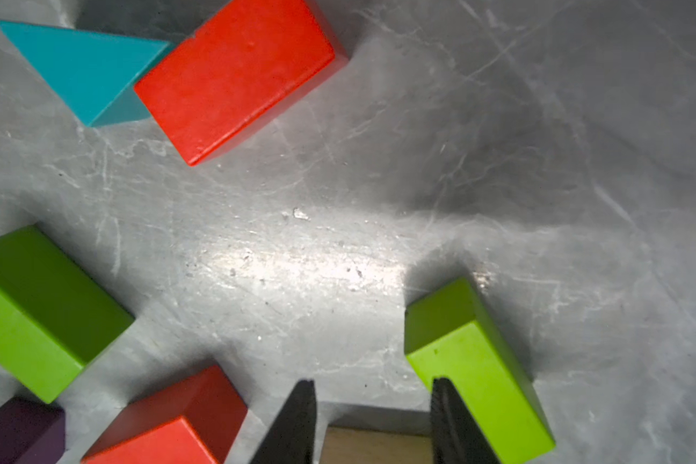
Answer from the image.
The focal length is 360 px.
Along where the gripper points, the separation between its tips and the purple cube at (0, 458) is 0.034 meters.
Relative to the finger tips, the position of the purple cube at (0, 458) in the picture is lower.
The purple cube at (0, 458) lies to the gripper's left.
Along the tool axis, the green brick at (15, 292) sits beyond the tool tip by 0.047 meters.
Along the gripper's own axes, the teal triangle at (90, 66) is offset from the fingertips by 0.084 meters left, 0.072 meters up and 0.054 meters forward.
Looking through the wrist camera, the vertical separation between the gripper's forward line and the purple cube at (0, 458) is 0.087 meters down.
